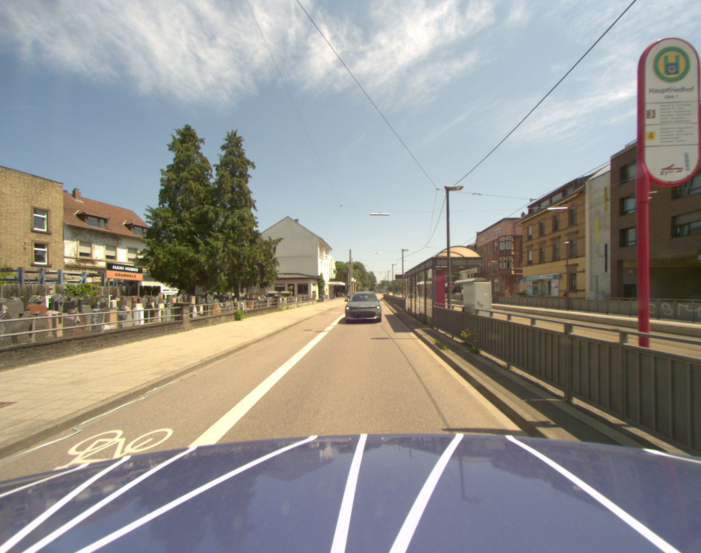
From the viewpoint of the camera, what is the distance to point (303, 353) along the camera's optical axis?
791 centimetres

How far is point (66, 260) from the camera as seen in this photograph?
95.5ft

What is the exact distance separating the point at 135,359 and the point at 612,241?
3631cm

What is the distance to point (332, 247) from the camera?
55043mm

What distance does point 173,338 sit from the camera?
989 centimetres

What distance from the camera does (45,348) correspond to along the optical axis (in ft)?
20.1

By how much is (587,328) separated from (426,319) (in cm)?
775

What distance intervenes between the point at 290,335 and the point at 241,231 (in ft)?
48.6

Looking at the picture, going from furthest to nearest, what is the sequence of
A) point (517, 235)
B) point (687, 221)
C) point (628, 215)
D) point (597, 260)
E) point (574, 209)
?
1. point (517, 235)
2. point (574, 209)
3. point (597, 260)
4. point (628, 215)
5. point (687, 221)

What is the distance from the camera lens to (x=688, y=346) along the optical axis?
26.8 ft

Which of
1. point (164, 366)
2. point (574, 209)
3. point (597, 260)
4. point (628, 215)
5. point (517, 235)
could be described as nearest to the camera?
point (164, 366)

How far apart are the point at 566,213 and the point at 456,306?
18.1 meters

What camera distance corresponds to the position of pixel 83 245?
3063 cm

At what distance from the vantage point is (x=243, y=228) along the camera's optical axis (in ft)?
78.1

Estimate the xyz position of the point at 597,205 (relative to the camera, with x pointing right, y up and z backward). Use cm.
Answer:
(2569, 729, -2876)

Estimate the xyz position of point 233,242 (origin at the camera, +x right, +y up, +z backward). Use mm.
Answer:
(-9427, 2665, -23642)

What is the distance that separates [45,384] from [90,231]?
3432 cm

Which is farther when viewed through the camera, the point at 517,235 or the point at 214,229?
the point at 517,235

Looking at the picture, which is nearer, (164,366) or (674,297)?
(164,366)

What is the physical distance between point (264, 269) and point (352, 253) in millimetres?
25845

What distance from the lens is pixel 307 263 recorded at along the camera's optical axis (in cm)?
4653

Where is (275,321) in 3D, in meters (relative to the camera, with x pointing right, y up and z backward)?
(-4.01, -2.48, -15.44)
